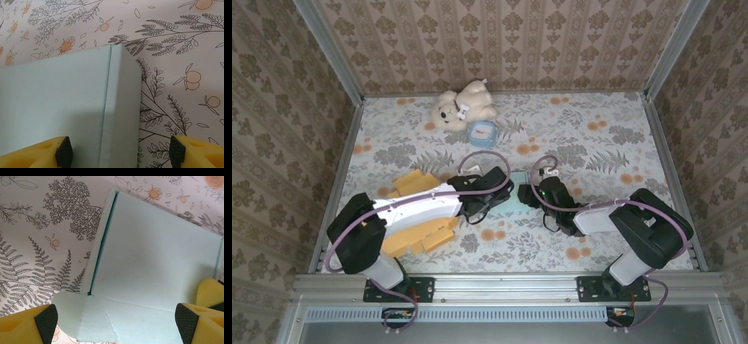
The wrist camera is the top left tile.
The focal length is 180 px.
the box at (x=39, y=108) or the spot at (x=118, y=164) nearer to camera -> The spot at (x=118, y=164).
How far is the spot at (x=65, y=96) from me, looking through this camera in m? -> 0.111 m.
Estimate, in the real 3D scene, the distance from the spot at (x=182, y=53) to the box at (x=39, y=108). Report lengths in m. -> 0.105 m.
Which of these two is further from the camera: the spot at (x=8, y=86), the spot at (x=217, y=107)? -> The spot at (x=8, y=86).
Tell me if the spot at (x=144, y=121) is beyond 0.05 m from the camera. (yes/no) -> Yes.
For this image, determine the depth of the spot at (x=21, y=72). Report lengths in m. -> 0.141 m.
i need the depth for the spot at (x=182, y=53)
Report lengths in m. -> 0.127 m.
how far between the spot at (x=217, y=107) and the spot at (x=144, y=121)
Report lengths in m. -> 0.046 m.
